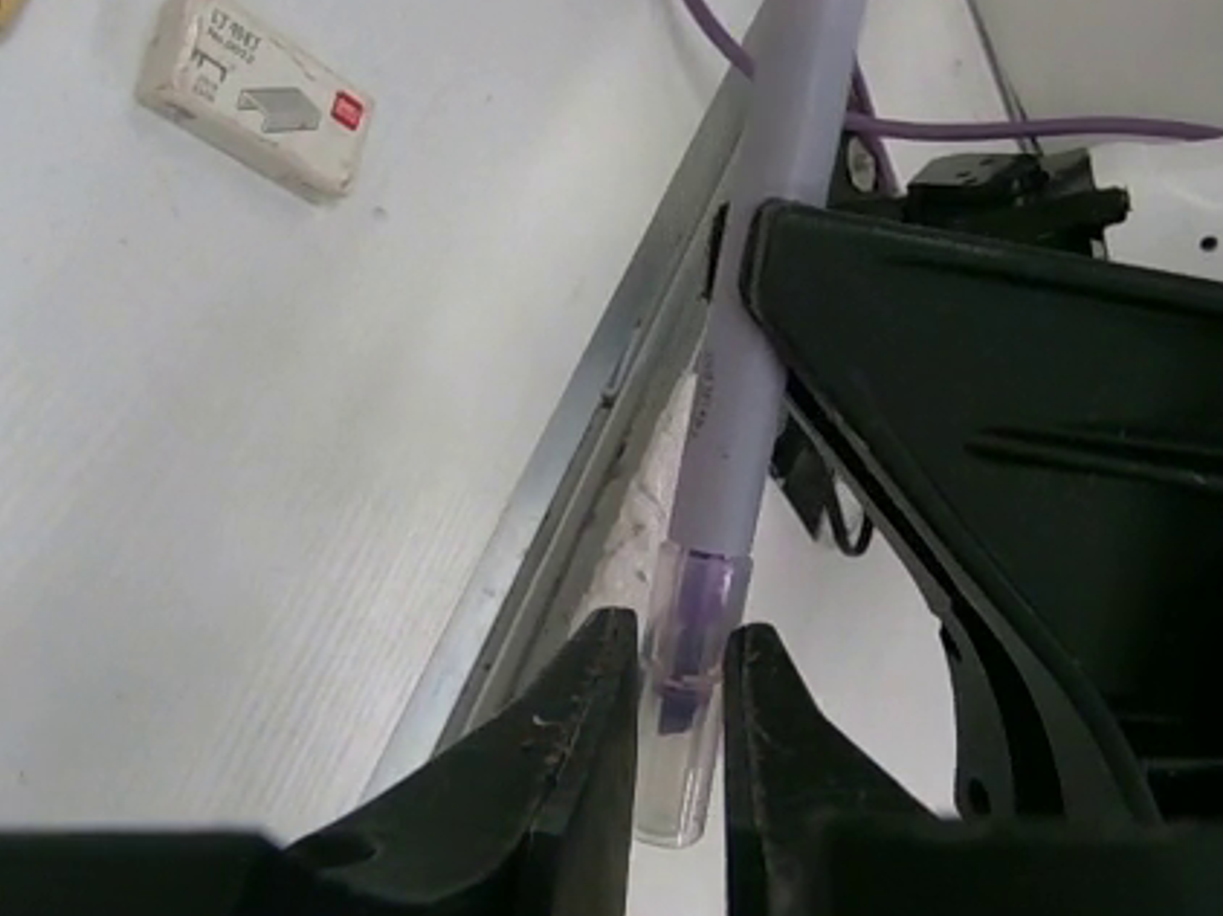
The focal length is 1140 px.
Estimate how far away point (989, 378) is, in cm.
13.6
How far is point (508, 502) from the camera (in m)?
0.378
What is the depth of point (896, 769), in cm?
62.3
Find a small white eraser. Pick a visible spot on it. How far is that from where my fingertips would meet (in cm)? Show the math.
Where the fingertips would meet: at (677, 636), depth ≈ 14.9 cm
Small white eraser: at (224, 76), depth ≈ 27.4 cm
Forward = object depth - fingertip depth = 27.4 - 14.9 = 12.5 cm
Right of the fingertips ≈ -11.5 cm
Down from the fingertips ≈ -12.2 cm
Total distance = √(forward² + right² + down²) = √(12.5² + (-11.5)² + (-12.2)²) = 20.9 cm
